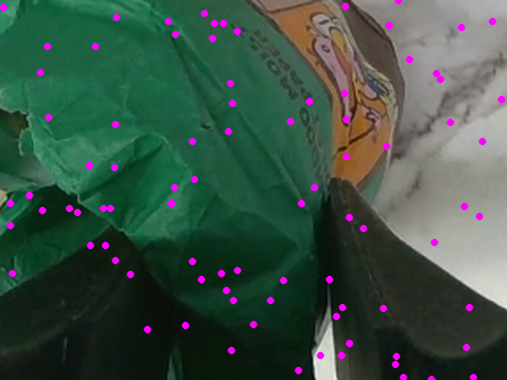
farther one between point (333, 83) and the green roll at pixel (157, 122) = Point (333, 83).
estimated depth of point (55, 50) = 12.0cm.
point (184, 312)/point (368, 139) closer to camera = Point (184, 312).
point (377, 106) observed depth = 20.0cm.
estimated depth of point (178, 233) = 11.7cm.
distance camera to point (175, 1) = 12.7cm.
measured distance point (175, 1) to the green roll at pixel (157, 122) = 2.8cm.
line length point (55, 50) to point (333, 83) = 6.9cm.
